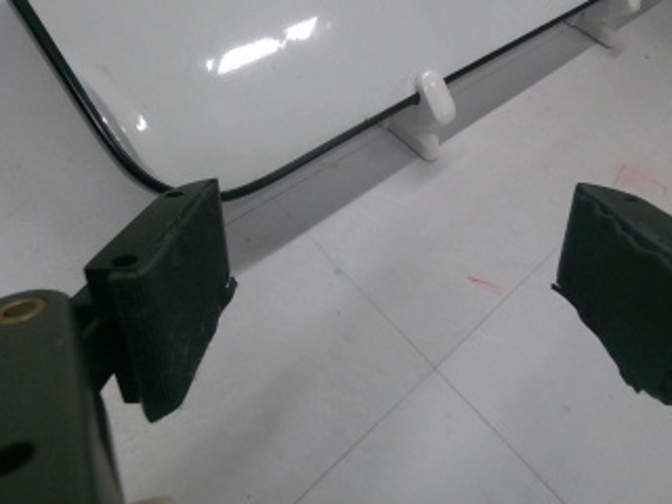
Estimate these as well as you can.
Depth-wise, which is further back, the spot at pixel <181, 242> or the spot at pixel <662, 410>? spot at pixel <662, 410>
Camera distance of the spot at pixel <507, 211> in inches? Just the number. 7.8
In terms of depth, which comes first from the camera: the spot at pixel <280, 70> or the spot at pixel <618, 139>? spot at pixel <280, 70>
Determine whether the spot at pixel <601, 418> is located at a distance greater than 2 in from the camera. yes
